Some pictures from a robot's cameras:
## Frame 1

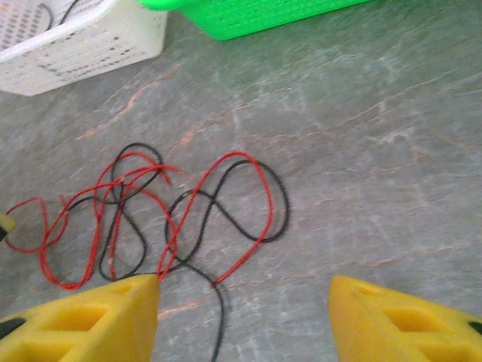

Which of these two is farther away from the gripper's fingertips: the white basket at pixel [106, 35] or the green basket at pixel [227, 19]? the white basket
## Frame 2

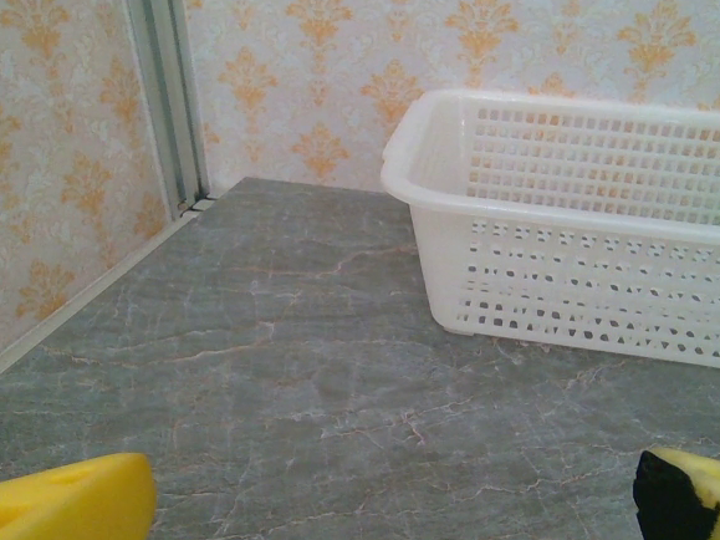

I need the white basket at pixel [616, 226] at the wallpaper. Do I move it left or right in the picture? left
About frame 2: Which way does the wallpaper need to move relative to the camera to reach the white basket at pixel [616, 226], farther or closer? closer
